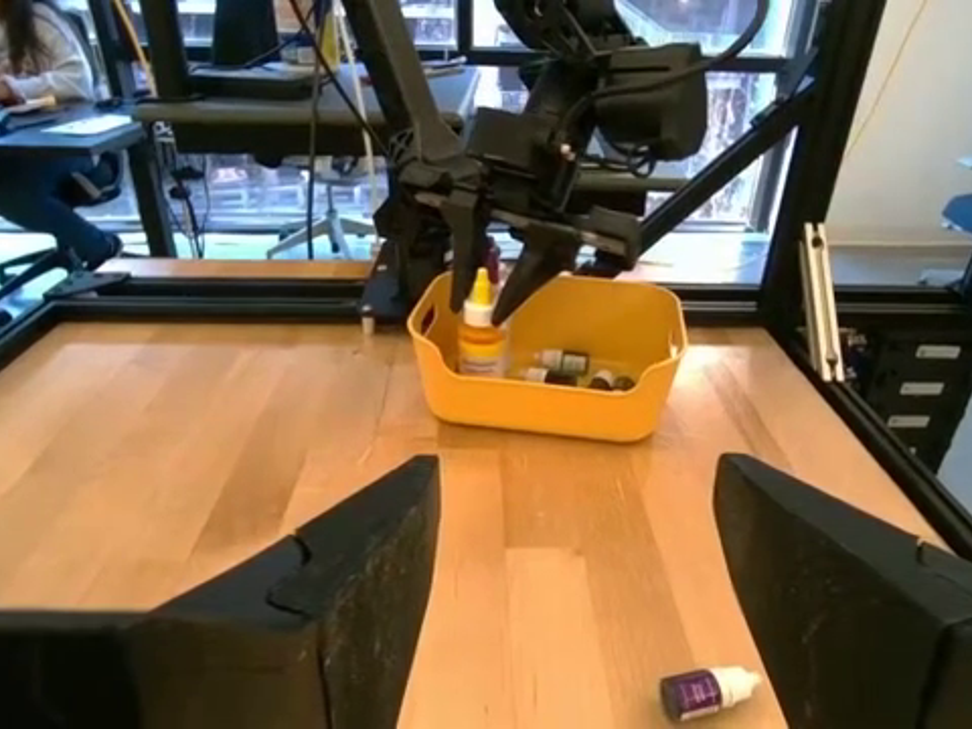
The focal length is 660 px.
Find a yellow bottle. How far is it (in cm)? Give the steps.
Position in the image: (482, 341)
Endpoints: (481, 268), (481, 375)
Size in the image = 375 - 268 = 107 px
True size ≈ 7.9 cm
Distance = focal length × true size / size in the image = 660 × 7.9 / 107 = 48.7 cm
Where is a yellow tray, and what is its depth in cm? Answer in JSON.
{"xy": [604, 316], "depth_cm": 56.7}
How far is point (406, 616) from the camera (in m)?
0.086
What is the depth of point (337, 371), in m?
0.571
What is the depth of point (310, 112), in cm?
88.1
